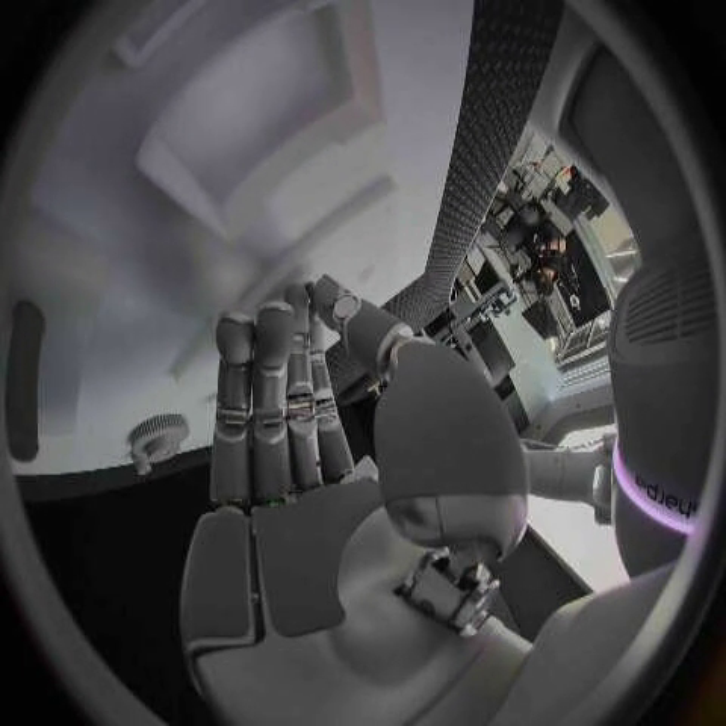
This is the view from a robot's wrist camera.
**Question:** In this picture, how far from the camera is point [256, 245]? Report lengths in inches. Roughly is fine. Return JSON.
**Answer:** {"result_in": 3}

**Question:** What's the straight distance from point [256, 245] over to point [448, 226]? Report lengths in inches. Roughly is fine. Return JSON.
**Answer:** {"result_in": 8}

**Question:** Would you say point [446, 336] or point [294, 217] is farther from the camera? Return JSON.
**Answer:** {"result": "point [446, 336]"}

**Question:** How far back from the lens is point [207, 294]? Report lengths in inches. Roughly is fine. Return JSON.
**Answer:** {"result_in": 3}

